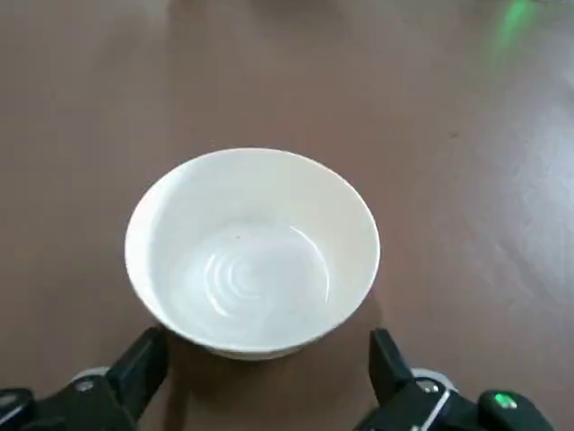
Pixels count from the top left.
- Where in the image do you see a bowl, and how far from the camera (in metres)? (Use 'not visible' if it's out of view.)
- (252, 246), 0.196 meters
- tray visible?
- No
